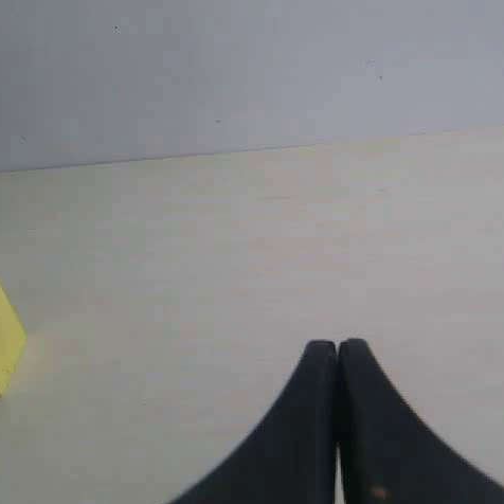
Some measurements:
- Measure the gap from the fingertips to the yellow cube.
- 363 mm
